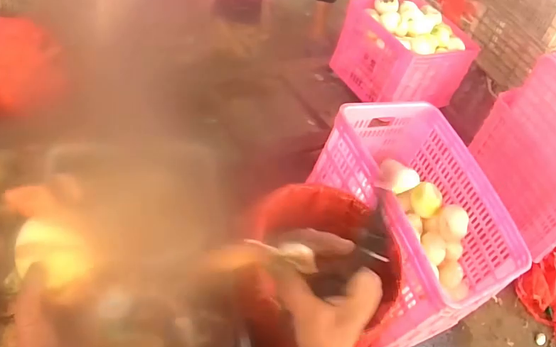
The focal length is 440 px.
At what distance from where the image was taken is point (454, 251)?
1.06 m

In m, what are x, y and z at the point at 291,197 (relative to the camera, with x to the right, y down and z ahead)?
(0.025, 0.044, 0.804)

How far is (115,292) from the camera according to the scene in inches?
24.80

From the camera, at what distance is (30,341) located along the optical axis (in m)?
0.33

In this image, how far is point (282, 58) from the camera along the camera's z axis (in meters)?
1.58

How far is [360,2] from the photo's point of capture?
1.44 metres

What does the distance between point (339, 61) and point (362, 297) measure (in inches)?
51.64

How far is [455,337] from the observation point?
3.789ft

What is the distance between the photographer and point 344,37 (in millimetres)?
1525

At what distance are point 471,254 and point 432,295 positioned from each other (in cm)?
35.2

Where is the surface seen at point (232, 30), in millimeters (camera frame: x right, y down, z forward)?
(-146, -507, 1502)

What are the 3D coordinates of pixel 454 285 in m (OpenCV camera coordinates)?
(0.460, 0.272, 1.006)

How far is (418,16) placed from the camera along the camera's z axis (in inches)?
55.86

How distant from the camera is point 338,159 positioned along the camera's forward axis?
3.314 feet

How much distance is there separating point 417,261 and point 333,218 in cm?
18.8
